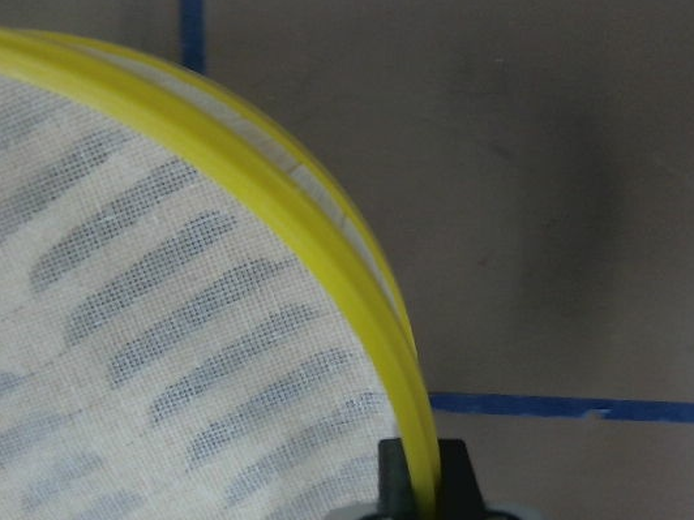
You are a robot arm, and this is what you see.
The camera sees point (629, 160) at a depth of 25.1 centimeters.
Point (625, 190) has a depth from the camera of 25.3 centimeters.
Point (89, 357) appears at a camera distance of 16.0 centimeters.
In this image, the depth of point (338, 256) is roughly 11.8 centimeters.
Looking at point (568, 237) and point (269, 318), the one further back is point (568, 237).
